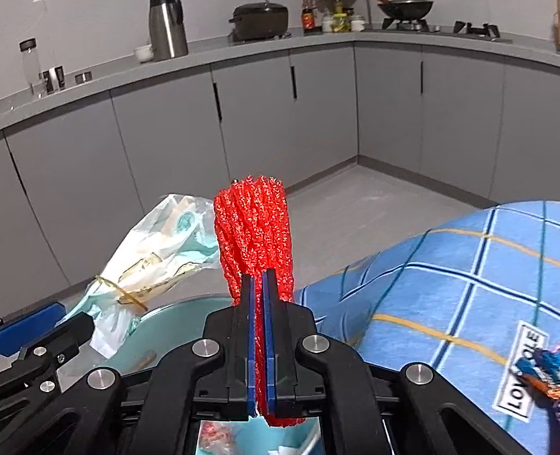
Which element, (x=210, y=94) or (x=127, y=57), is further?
(x=127, y=57)

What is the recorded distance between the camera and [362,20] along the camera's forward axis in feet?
5.265

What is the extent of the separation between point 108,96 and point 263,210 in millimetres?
1050

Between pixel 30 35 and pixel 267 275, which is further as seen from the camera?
pixel 30 35

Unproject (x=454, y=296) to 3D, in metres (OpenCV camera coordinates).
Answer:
(0.165, 0.068, 0.283)

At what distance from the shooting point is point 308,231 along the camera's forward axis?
1456 millimetres

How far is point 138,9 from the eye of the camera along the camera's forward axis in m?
1.301

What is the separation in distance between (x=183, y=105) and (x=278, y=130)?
0.481 meters

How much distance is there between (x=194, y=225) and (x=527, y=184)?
1472 mm

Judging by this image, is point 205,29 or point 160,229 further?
point 205,29

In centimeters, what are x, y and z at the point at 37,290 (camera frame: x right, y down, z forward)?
(-91.4, 26.4, 102.4)

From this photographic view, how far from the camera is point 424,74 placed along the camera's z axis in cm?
132.0

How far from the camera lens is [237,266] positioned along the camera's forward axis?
0.137 m

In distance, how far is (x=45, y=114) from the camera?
81.9 cm

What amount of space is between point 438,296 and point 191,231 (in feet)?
0.749

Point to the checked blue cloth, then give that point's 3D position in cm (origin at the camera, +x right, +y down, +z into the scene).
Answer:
(474, 276), at (19.7, 5.3, 29.7)

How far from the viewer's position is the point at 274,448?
1.272 ft

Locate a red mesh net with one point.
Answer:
(254,227)

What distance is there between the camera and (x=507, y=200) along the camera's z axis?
1.266m
